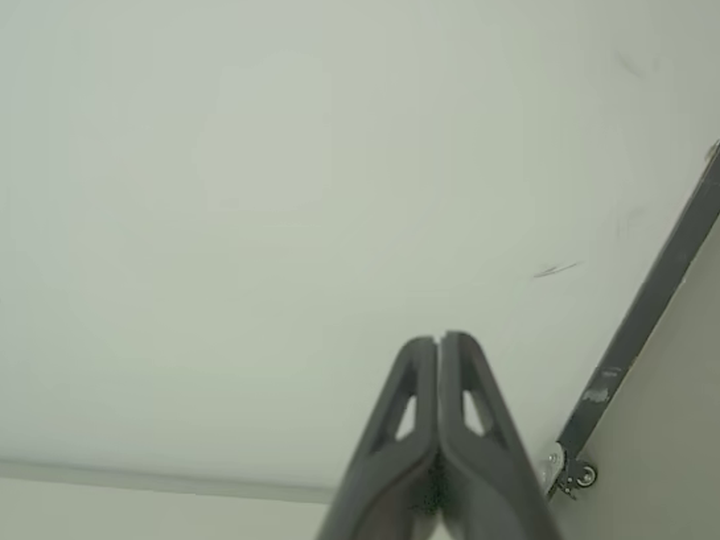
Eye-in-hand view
### What distance separates the surface at (69, 168) from the camera (cm)? No need to be exact. Write numbers in words.
sixty-seven centimetres

### For this image, determine the depth of the surface at (151, 313). In cm, please. No need to be exact. Write numbers in words.
seventy-three centimetres

### Can you tell how far the surface at (247, 460) is from the camera (cm)? No need to be exact. Write numbers in words.
eighty-one centimetres

### Q: distance between the surface at (412, 258) and the surface at (90, 363) (cm)? No need to be exact. Write numbers in words.
thirty-seven centimetres

### How far does the surface at (13, 131) lie from the point of view of this shot (cm)? No need to be exact. Write numbers in words.
sixty-five centimetres

### How far is the surface at (694, 318) from me, looking through this camera (cm)? No need to be exact. Write numbers in words.
sixty-eight centimetres

### Tell me the distance between the surface at (694, 318) and the surface at (13, 131). In cm, please. No need to be exact. Write numbers in words.
seventy centimetres

### What's the range from the camera to the surface at (412, 258) (cm)? No need to be exact. Write numbers in words.
seventy-four centimetres

